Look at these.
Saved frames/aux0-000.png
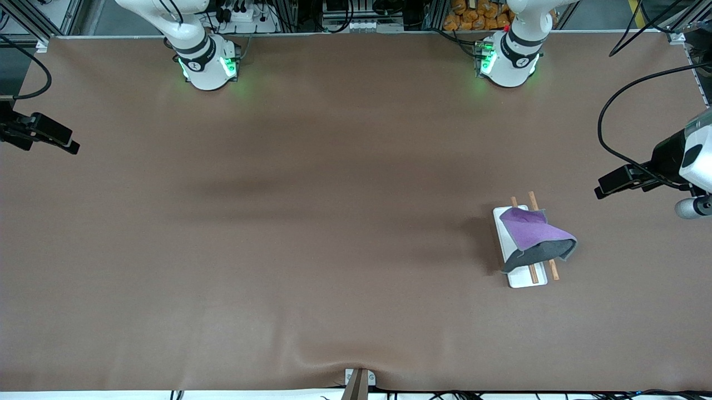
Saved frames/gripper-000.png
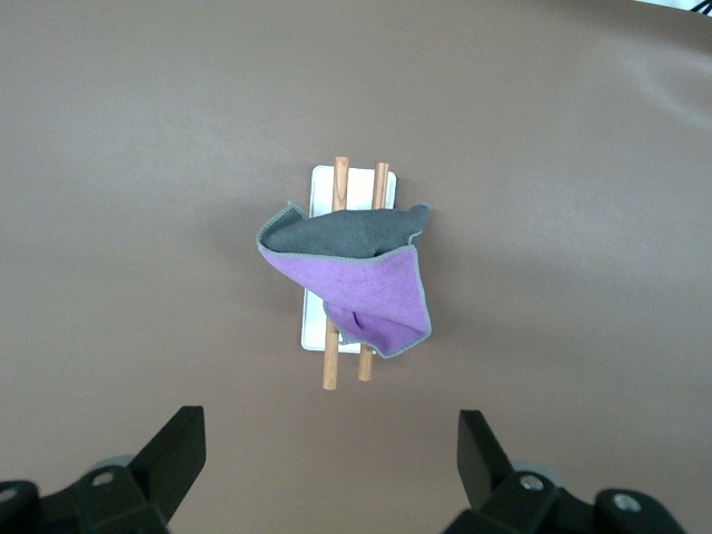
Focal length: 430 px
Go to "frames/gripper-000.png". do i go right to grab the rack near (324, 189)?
no

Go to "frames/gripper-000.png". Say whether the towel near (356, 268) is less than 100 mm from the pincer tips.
no

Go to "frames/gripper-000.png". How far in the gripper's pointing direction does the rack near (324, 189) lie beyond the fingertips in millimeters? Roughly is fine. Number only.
400

